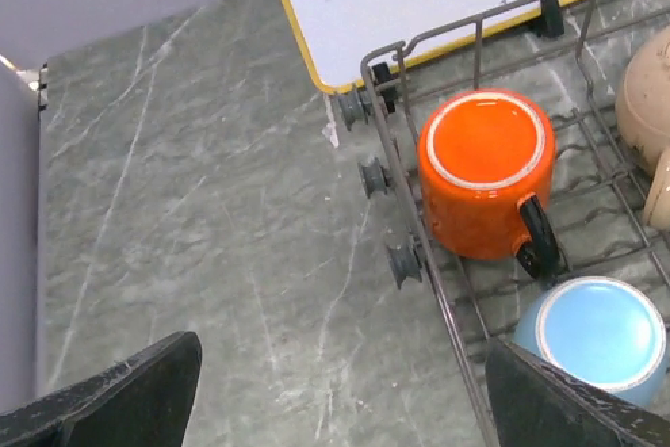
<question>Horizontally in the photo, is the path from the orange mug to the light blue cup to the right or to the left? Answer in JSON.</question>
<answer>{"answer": "right"}</answer>
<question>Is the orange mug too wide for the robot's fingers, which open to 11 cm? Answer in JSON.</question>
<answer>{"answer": false}</answer>
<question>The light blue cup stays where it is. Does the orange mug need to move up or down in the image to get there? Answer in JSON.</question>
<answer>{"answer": "down"}</answer>
